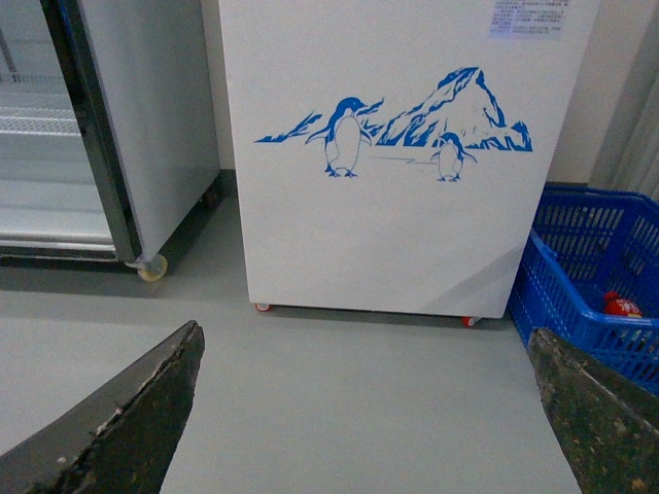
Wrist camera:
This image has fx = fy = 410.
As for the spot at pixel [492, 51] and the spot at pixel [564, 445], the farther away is the spot at pixel [492, 51].
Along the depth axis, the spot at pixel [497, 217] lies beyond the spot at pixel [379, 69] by 108 millimeters.
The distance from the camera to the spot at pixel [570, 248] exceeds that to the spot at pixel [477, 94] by 346 millimeters.
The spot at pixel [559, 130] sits 602 millimeters from the camera.
